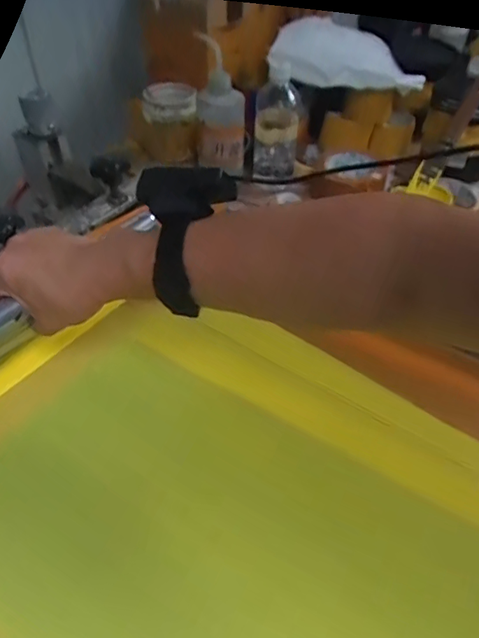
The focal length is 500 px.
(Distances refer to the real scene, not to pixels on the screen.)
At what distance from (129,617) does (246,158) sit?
2.041ft

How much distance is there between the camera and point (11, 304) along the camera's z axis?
1.314 feet

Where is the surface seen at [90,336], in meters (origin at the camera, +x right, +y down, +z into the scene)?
(-0.156, 0.018, 0.524)

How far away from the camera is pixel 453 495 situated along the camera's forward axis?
16.19 inches

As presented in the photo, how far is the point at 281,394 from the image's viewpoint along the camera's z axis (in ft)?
1.522

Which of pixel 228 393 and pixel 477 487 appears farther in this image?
pixel 228 393

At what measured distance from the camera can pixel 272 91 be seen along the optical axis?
710 mm

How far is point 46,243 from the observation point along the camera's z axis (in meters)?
0.395

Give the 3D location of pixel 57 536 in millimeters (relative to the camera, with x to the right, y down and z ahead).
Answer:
(-140, 167, 385)

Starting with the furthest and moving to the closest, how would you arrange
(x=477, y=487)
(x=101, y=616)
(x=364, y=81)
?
(x=364, y=81) → (x=477, y=487) → (x=101, y=616)

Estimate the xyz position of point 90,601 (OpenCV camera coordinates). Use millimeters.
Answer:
(-106, 201, 356)

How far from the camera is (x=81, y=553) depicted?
0.378m

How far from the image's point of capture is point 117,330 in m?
0.519

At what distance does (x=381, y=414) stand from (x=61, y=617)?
0.300 meters

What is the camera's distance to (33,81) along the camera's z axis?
926 millimetres

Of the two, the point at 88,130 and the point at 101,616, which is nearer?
the point at 101,616

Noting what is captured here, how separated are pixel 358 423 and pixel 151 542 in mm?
202

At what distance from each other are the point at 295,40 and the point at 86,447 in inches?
25.08

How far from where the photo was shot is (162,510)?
395mm

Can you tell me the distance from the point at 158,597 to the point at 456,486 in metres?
0.252

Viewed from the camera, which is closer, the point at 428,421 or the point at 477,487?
the point at 477,487

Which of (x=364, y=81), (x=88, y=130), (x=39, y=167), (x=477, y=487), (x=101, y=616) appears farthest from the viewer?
(x=88, y=130)

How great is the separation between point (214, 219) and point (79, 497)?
0.811 ft
